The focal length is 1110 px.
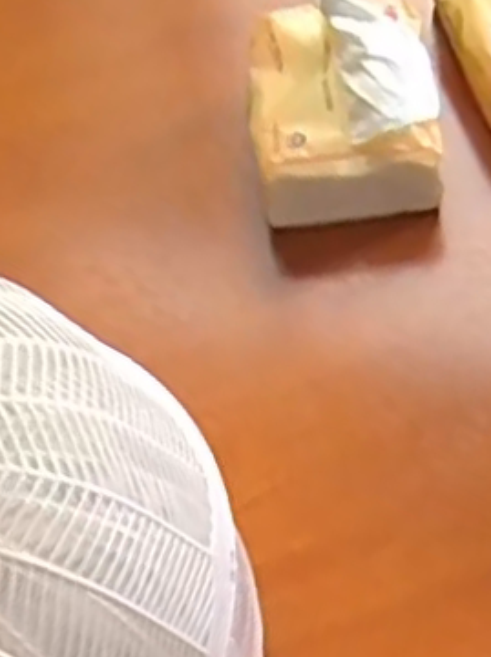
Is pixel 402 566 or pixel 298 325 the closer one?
pixel 402 566

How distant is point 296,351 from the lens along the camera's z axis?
0.572 metres

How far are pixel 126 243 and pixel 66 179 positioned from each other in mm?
58

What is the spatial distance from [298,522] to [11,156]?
11.85 inches

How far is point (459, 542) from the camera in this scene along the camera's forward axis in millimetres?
493

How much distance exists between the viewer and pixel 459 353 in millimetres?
541

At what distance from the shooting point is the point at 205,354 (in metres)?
0.585

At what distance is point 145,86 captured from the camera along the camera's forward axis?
68.7 centimetres

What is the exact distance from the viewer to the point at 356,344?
22.05 inches

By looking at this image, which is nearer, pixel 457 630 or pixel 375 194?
pixel 457 630

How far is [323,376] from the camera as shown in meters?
0.555

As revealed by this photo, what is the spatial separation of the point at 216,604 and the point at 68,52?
443mm

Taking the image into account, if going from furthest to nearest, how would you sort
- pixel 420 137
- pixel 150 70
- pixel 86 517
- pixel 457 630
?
pixel 150 70 → pixel 420 137 → pixel 457 630 → pixel 86 517

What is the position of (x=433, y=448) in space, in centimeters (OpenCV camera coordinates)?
(8.9, 5.7, 51.8)

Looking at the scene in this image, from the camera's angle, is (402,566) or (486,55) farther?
(486,55)

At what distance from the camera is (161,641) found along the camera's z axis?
0.354 meters

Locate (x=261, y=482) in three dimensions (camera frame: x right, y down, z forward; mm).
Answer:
(8, 73, 525)

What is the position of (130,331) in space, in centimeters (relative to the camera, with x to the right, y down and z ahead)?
(-6.0, 0.2, 60.1)

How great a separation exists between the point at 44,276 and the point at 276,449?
17.9 centimetres

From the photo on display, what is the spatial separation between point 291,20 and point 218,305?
17.1 cm

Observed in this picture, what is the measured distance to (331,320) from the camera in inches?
22.80

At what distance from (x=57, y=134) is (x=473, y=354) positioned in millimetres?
292

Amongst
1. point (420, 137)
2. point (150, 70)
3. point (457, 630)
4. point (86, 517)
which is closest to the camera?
point (86, 517)
